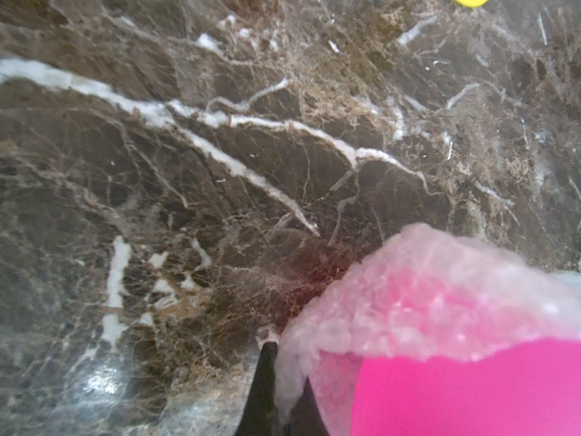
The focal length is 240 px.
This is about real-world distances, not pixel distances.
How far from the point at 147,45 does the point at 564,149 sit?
13.22 inches

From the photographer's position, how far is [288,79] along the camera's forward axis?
12.6 centimetres

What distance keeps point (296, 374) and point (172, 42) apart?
5.22 inches

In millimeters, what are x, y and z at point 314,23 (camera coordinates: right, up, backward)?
(13, 99, -133)

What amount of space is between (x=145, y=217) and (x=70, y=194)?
0.088ft

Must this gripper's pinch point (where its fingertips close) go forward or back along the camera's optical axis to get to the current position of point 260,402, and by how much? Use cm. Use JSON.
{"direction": "back", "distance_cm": 2.9}

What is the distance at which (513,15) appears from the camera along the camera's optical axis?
0.683ft

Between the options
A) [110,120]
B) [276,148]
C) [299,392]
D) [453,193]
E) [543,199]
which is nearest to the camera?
[299,392]

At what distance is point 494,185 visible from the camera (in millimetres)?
191

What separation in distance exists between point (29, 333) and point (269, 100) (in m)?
0.131

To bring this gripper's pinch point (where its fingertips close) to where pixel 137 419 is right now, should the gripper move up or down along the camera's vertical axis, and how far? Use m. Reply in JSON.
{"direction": "down", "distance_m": 0.026}

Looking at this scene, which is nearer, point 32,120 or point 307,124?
point 32,120

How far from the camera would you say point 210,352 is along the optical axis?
0.351 feet

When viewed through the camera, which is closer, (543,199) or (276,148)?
(276,148)

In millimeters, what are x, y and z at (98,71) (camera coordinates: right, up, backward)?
(-77, 55, -93)

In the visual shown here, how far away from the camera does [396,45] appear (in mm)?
156

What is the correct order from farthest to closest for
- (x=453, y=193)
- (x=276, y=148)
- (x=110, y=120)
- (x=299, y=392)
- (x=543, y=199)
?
(x=543, y=199), (x=453, y=193), (x=276, y=148), (x=110, y=120), (x=299, y=392)

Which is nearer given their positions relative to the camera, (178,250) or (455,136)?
(178,250)

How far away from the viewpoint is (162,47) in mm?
103

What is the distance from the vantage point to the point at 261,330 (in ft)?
0.382

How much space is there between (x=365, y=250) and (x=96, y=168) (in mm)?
134

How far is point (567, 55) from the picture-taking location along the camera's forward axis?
0.789 ft

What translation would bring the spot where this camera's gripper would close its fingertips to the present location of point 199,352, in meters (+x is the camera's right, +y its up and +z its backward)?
(-0.035, -0.005, -0.010)

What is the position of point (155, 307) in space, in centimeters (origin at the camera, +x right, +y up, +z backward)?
(-5.6, -3.5, -9.9)

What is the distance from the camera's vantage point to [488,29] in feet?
0.640

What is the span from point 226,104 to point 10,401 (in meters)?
0.133

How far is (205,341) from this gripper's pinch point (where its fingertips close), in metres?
0.035
